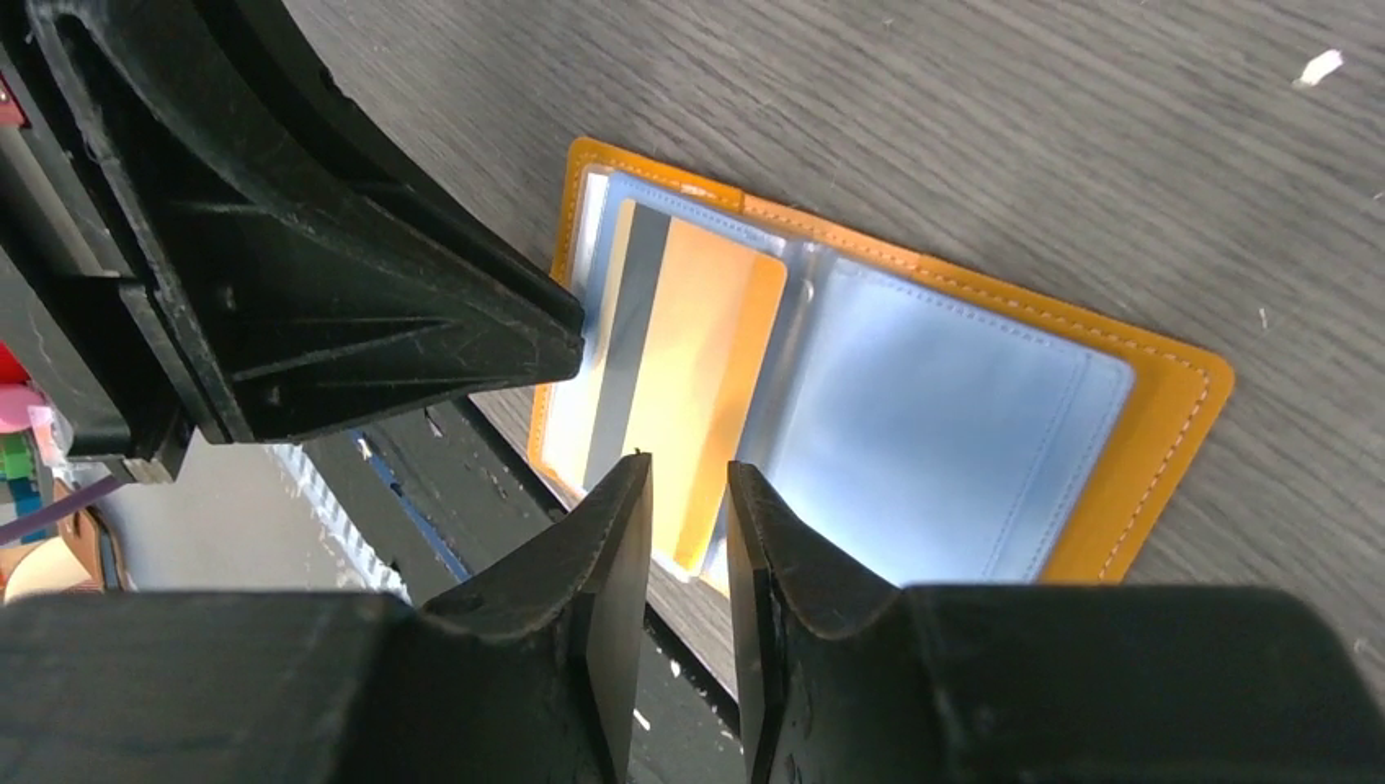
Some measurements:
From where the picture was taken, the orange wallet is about 12.3 cm away.
